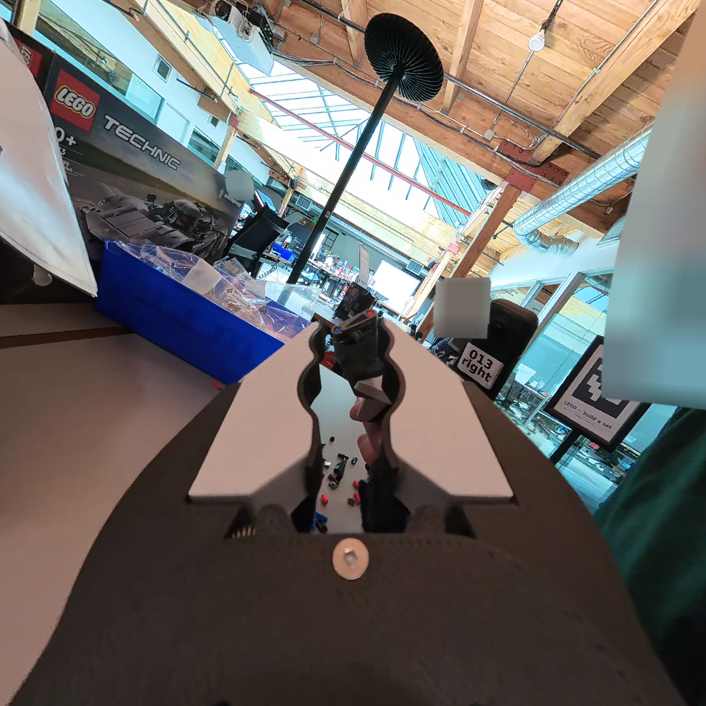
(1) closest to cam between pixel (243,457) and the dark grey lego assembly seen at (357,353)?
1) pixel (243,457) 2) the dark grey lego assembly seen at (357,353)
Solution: 1) pixel (243,457)
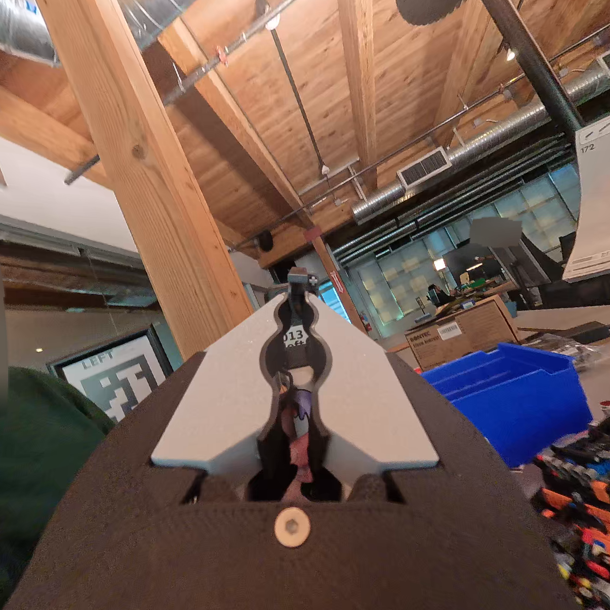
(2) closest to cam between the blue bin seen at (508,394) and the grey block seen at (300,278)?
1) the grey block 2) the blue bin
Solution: 1) the grey block
